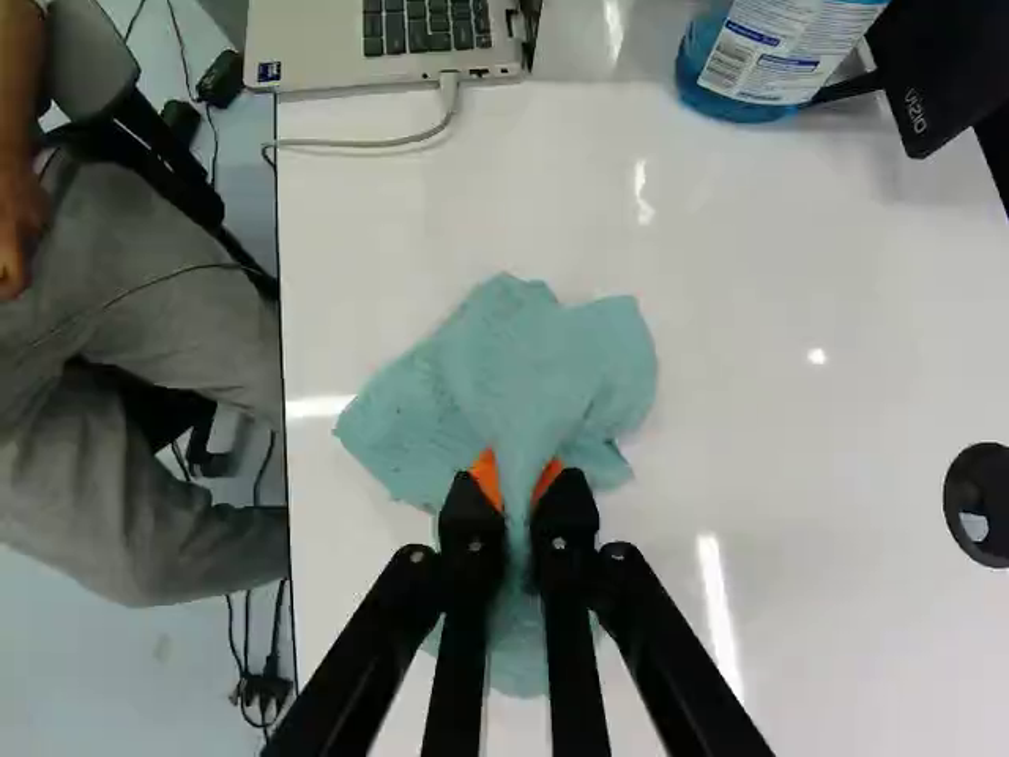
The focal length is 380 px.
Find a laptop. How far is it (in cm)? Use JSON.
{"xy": [303, 43], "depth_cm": 29.0}
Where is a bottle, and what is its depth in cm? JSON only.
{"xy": [754, 59], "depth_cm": 25.0}
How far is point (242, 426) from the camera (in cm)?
100.7
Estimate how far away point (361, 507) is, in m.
0.25
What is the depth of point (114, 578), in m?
0.43
